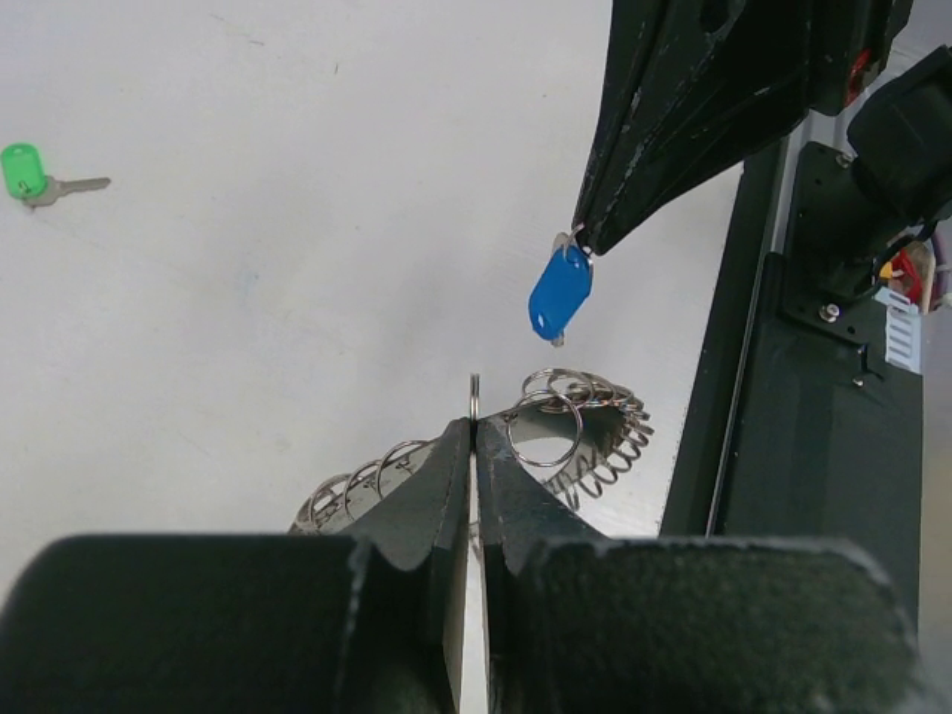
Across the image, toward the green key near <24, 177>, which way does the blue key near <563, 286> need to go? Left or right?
left
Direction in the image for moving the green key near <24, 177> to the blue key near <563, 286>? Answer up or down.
down
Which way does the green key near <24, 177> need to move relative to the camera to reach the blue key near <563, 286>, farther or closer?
closer
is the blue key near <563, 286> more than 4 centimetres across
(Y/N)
N
